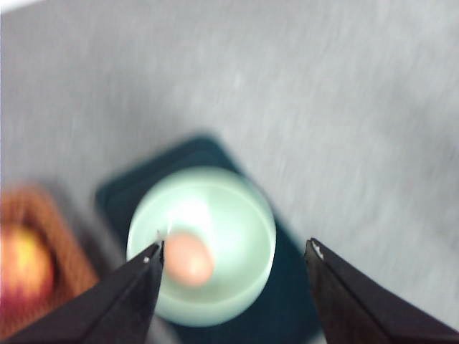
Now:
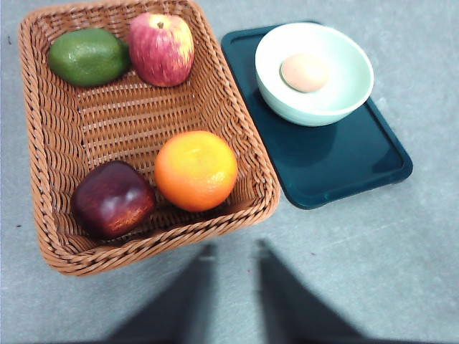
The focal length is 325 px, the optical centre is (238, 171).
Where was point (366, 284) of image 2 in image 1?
out of view
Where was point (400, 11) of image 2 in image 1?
[297, 84]
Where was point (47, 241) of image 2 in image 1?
out of view
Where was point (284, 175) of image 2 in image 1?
out of view
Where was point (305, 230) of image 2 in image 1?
out of view
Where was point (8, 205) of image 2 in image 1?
out of view
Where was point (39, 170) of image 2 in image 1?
out of view
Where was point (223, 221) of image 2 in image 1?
out of view
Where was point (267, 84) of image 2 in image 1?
hidden
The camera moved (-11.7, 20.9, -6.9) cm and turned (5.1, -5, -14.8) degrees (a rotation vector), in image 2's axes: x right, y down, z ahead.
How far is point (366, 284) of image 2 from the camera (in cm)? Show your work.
In image 1: out of view, so can't triangulate
Estimated depth ≈ 32.3 cm
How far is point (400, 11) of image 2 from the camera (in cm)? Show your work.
In image 1: (297, 84)
Lens distortion: small
Without the rotation = (297, 84) rotated by (-5.1, 5, 14.8) degrees = (342, 134)
Disparity in y = 134 - 11 = 123 px
Pixels from centre = 134 - 171 = -37 px
Depth = (focal length × move down - pixels from centre × move ahead) / disparity = (325 × 20.9 - (-37) × (-6.9)) / 123 = (6792.5 - 255.3) / 123 = 6537.2 / 123 = 53.1 cm
